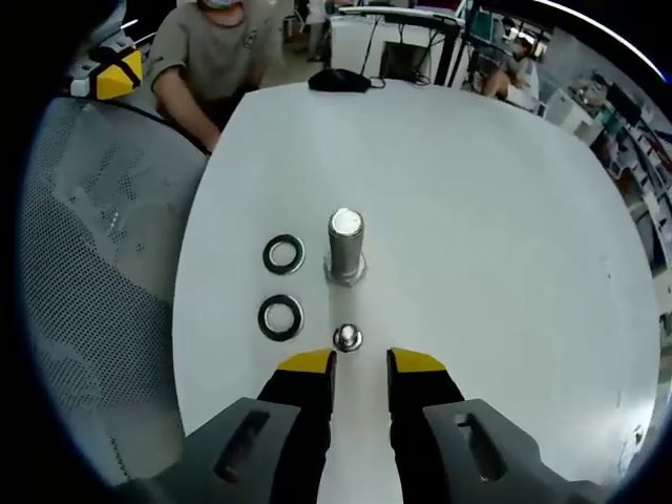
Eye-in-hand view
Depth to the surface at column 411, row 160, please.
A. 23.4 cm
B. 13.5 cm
A
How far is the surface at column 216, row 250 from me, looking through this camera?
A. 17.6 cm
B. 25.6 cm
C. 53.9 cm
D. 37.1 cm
A
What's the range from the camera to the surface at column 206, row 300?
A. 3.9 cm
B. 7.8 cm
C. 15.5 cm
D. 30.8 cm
C
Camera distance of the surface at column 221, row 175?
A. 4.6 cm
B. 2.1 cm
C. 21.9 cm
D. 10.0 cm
C
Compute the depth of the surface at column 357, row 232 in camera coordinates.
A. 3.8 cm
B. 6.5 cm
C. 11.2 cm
C
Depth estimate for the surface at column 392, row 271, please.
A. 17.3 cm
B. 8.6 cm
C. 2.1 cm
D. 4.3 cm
A
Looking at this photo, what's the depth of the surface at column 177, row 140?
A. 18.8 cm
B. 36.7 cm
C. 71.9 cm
A
